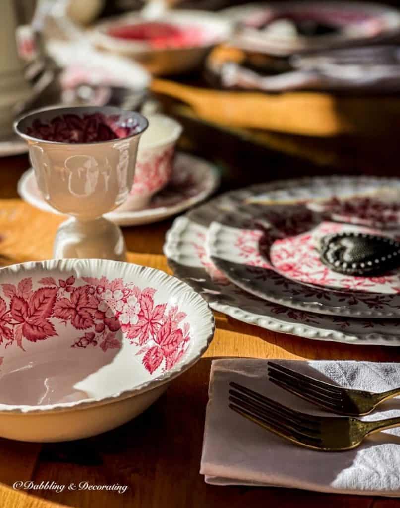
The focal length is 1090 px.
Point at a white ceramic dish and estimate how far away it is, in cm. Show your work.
Pixel: (161, 205)
Opposite edges: (24, 200), (217, 186)
Size in the image = sqrt((217 - 24)^2 + (200 - 186)^2) = 194 px
Actual size ≈ 15.2 cm
Depth = focal length * actual size / size in the image = 1090 * 15.2 / 194 = 85.4 cm
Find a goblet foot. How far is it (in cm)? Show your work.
Pixel: (89, 240)
Opposite edges: (55, 238), (124, 242)
Size in the image = sqrt((124 - 55)^2 + (242 - 238)^2) = 69 px
Actual size ≈ 4.6 cm
Depth = focal length * actual size / size in the image = 1090 * 4.6 / 69 = 72.7 cm
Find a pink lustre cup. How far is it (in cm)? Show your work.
Pixel: (85, 171)
Opposite edges: (77, 107), (93, 257)
Size in the image = sqrt((93 - 77)^2 + (257 - 107)^2) = 151 px
Actual size ≈ 9.8 cm
Depth = focal length * actual size / size in the image = 1090 * 9.8 / 151 = 70.7 cm
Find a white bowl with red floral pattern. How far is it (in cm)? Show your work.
Pixel: (164, 39)
Opposite edges: (93, 41), (230, 36)
Size in the image = sqrt((230 - 93)^2 + (41 - 36)^2) = 137 px
Actual size ≈ 14.8 cm
Depth = focal length * actual size / size in the image = 1090 * 14.8 / 137 = 117.8 cm
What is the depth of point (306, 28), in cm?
121.2
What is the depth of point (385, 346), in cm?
69.0
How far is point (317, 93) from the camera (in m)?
1.089
